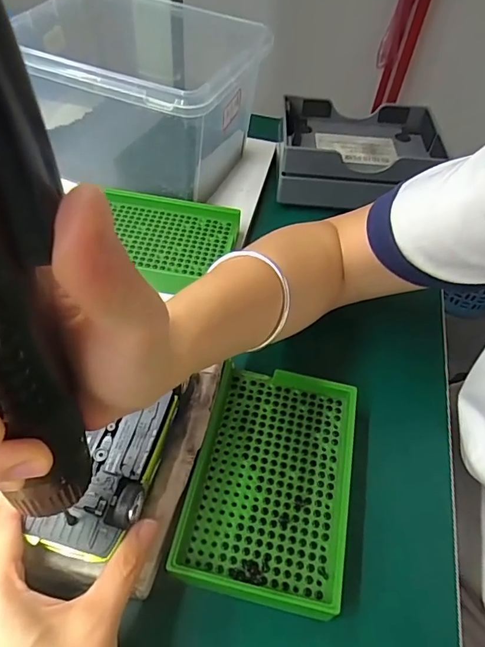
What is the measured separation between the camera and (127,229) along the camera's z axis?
401 mm

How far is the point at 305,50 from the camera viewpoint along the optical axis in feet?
2.825

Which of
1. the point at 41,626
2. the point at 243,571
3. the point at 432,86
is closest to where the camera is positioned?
the point at 41,626

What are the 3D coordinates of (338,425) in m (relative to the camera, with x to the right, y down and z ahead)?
(0.063, 0.067, 0.307)

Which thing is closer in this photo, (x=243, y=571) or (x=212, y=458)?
(x=243, y=571)

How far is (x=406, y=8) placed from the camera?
2.838ft

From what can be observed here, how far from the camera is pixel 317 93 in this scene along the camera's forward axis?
97.9cm

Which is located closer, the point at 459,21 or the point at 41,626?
the point at 41,626

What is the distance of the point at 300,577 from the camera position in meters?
0.247

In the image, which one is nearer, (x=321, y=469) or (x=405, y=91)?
(x=321, y=469)

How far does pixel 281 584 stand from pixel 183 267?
23.7 cm

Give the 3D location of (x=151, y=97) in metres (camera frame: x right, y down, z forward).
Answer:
(-0.065, -0.161, 0.342)

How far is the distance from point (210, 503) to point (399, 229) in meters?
0.195

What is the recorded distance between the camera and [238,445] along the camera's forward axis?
0.293m

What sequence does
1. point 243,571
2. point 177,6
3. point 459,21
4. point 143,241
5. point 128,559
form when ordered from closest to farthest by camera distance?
point 128,559 → point 243,571 → point 143,241 → point 177,6 → point 459,21

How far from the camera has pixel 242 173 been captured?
0.480 m

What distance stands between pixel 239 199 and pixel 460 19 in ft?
2.524

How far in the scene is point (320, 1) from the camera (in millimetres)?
764

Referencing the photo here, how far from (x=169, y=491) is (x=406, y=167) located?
1.135 feet

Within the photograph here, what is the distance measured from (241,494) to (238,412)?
55mm

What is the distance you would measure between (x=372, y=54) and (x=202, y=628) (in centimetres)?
103.9

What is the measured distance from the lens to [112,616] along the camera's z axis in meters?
0.199

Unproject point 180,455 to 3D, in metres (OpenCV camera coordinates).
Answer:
(-0.035, 0.075, 0.265)
